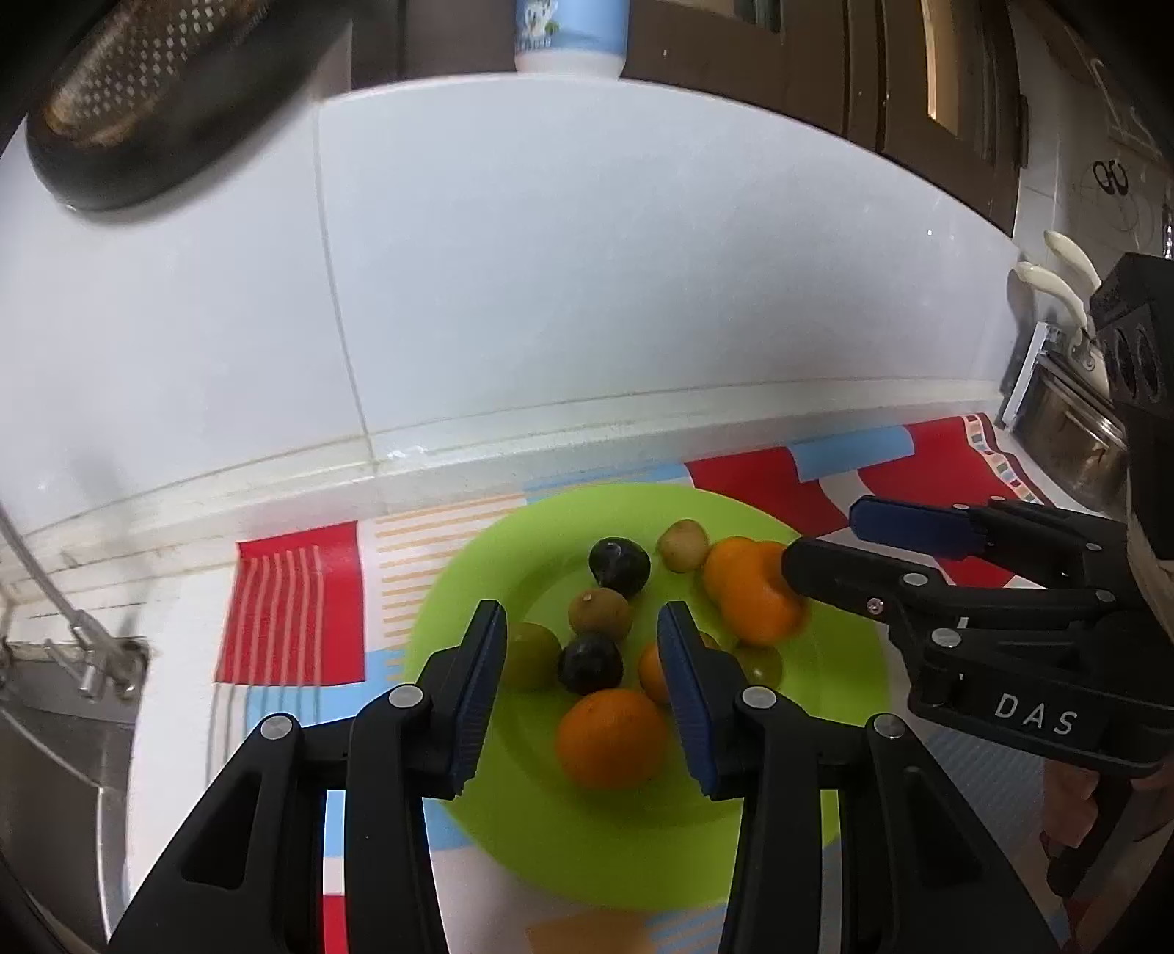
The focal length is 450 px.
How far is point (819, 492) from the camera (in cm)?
29.1
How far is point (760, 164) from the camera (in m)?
0.19
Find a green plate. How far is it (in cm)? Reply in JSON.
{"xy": [658, 846], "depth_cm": 12.4}
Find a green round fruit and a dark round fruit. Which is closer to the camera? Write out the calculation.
Green round fruit: pixel (532, 647), depth ≈ 17.3 cm
Dark round fruit: pixel (617, 561), depth ≈ 20.9 cm
Comparison: 17.3 < 20.9
Answer: green round fruit
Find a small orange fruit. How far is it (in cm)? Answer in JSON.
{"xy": [613, 737], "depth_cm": 13.4}
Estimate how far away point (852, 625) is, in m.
0.19
